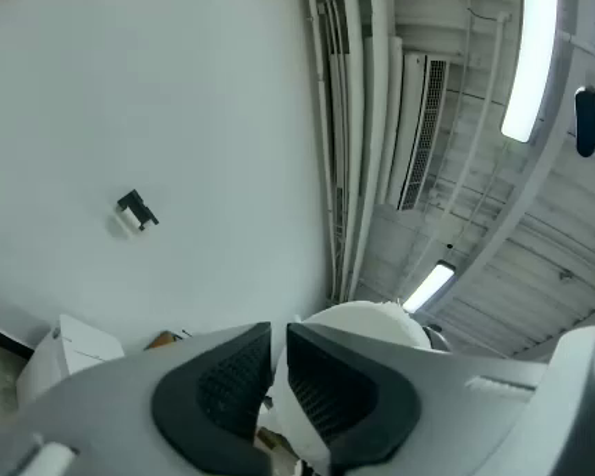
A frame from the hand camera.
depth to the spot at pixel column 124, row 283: 96 cm
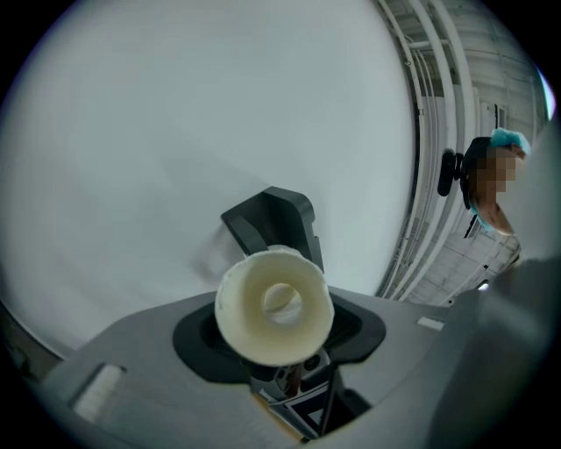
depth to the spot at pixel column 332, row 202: 36 cm
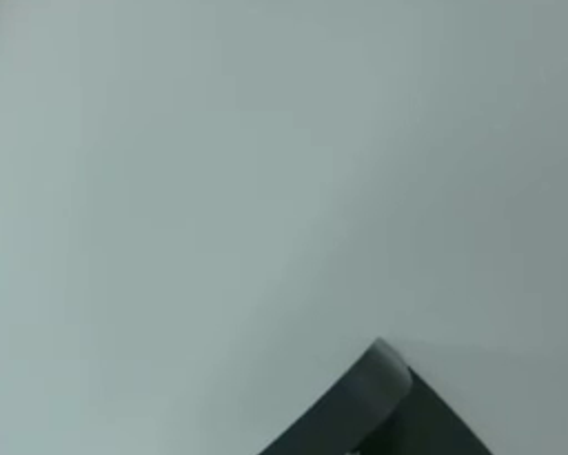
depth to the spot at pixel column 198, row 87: 33 cm
